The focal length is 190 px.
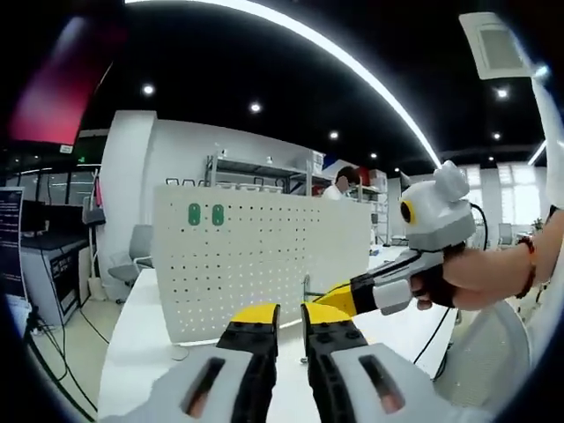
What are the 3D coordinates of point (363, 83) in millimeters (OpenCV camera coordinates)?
(1116, -1926, 2035)

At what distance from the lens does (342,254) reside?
1.967ft

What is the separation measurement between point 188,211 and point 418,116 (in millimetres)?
3887

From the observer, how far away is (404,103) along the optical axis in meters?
2.231

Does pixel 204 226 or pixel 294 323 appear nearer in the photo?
pixel 204 226

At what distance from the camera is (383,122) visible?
3.022 metres

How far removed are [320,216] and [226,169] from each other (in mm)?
2391

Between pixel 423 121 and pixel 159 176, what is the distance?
4.725m

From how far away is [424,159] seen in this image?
4.406 meters

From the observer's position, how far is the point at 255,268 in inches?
16.83

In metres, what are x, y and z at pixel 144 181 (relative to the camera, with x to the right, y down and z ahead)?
(-2.031, -0.495, 2.066)

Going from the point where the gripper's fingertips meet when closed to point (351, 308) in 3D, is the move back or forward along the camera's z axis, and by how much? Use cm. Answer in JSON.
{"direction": "forward", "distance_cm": 1.9}

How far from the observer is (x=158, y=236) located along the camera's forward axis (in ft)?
1.012

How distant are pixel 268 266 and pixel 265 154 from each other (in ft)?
10.083

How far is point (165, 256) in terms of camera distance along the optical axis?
0.316 meters

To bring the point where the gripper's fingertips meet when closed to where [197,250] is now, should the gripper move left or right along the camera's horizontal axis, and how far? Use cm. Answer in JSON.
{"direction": "left", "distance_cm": 18.4}

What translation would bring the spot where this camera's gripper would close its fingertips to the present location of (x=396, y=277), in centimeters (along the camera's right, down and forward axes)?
(9.1, -0.1, 0.2)

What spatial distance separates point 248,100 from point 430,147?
3.736m

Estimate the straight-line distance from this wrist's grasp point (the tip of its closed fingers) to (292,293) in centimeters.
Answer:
40.0

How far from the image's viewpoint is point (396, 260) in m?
0.179

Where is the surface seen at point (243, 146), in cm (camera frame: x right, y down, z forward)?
(-74.1, -118.4, 298.8)

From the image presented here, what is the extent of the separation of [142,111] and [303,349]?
3.116m

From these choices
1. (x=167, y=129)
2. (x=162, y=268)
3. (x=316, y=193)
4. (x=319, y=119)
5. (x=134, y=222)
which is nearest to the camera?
(x=162, y=268)

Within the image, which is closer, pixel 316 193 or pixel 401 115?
pixel 401 115

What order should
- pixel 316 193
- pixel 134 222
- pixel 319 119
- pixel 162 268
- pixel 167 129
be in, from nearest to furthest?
1. pixel 162 268
2. pixel 134 222
3. pixel 167 129
4. pixel 319 119
5. pixel 316 193

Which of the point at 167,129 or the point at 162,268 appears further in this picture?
the point at 167,129

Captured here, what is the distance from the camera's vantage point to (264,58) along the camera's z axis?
1.661 m
